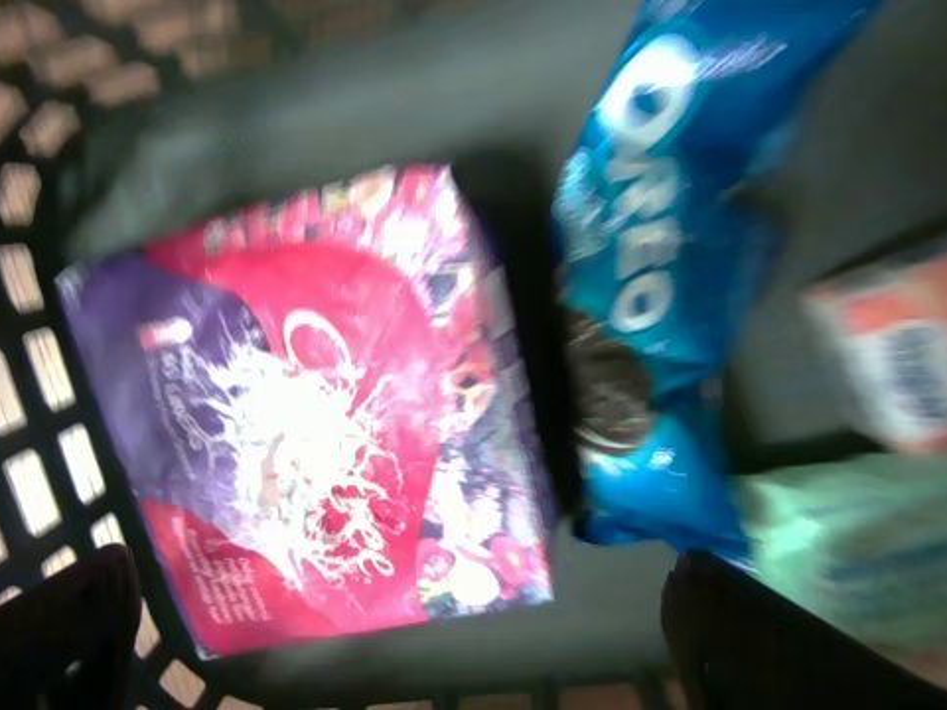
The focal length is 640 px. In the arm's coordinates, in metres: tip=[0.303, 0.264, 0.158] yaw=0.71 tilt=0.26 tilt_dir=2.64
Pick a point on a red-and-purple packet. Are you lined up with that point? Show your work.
Red-and-purple packet: at (324, 403)
Where the gripper would land: (421, 427)
Error right in the picture ≈ -0.026 m
Error up in the picture ≈ 0.007 m
Picture right, in the arm's axes = (cos(yaw), sin(yaw)) = (cos(0.71), sin(0.71)) = (0.758, 0.652)
Picture up, in the arm's axes = (-sin(yaw), cos(yaw)) = (-0.652, 0.758)
Move = error right · picture right + error up · picture up = -0.026 · (0.758, 0.652) + 0.007 · (-0.652, 0.758) = (-0.024, -0.012) m
Goal = tip + move = (0.303, 0.264) + (-0.024, -0.012) = (0.279, 0.252) m
Length of the move = √((-0.024)² + (-0.012)²) = 0.027 m
Lined up (within 0.02 m)? 0.027 ≥ 0.02, so no
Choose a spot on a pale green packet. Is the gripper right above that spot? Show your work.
Pale green packet: at (867, 553)
Where the gripper would land: (421, 427)
Error right in the picture ≈ 0.131 m
Error up in the picture ≈ -0.041 m
Picture right, in the arm's axes = (cos(yaw), sin(yaw)) = (cos(0.71), sin(0.71)) = (0.758, 0.652)
Picture up, in the arm's axes = (-sin(yaw), cos(yaw)) = (-0.652, 0.758)
Move = error right · picture right + error up · picture up = 0.131 · (0.758, 0.652) + (-0.041) · (-0.652, 0.758) = (0.126, 0.054) m
Goal = tip + move = (0.303, 0.264) + (0.126, 0.054) = (0.429, 0.318) m
Length of the move = √(0.126² + 0.054²) = 0.137 m
Lined up (within 0.02 m)? 0.137 ≥ 0.02, so no
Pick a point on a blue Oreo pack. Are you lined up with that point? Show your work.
Blue Oreo pack: at (659, 259)
Where the gripper would land: (421, 427)
Error right in the picture ≈ 0.063 m
Error up in the picture ≈ 0.044 m
Picture right, in the arm's axes = (cos(yaw), sin(yaw)) = (cos(0.71), sin(0.71)) = (0.758, 0.652)
Picture up, in the arm's axes = (-sin(yaw), cos(yaw)) = (-0.652, 0.758)
Move = error right · picture right + error up · picture up = 0.063 · (0.758, 0.652) + 0.044 · (-0.652, 0.758) = (0.019, 0.074) m
Goal = tip + move = (0.303, 0.264) + (0.019, 0.074) = (0.322, 0.338) m
Length of the move = √(0.019² + 0.074²) = 0.076 m
Lined up (within 0.02 m)? 0.076 ≥ 0.02, so no
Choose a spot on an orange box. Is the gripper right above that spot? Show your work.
Orange box: at (926, 355)
Where the gripper would land: (421, 427)
Error right in the picture ≈ 0.138 m
Error up in the picture ≈ 0.018 m
Picture right, in the arm's axes = (cos(yaw), sin(yaw)) = (cos(0.71), sin(0.71)) = (0.758, 0.652)
Picture up, in the arm's axes = (-sin(yaw), cos(yaw)) = (-0.652, 0.758)
Move = error right · picture right + error up · picture up = 0.138 · (0.758, 0.652) + 0.018 · (-0.652, 0.758) = (0.093, 0.104) m
Goal = tip + move = (0.303, 0.264) + (0.093, 0.104) = (0.396, 0.368) m
Length of the move = √(0.093² + 0.104²) = 0.140 m
Lined up (within 0.02 m)? 0.140 ≥ 0.02, so no
